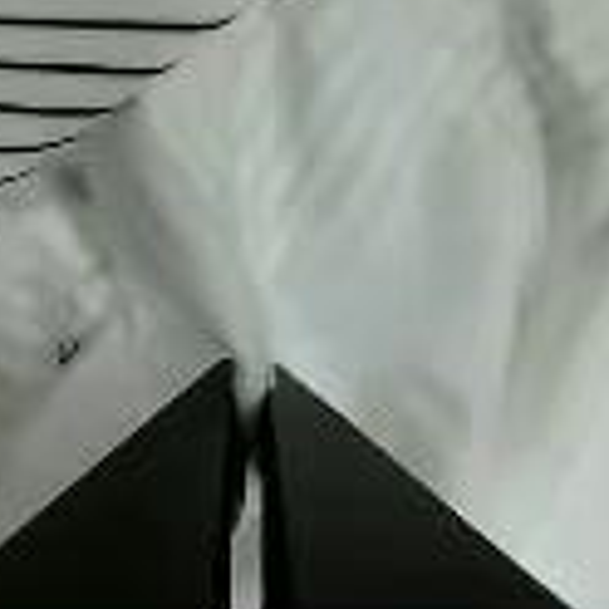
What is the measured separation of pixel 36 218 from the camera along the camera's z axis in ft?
0.504

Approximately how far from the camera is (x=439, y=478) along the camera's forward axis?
16.5 centimetres

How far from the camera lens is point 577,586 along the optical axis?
17.3 centimetres

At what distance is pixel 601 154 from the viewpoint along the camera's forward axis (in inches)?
6.35

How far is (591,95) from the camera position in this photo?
0.524ft
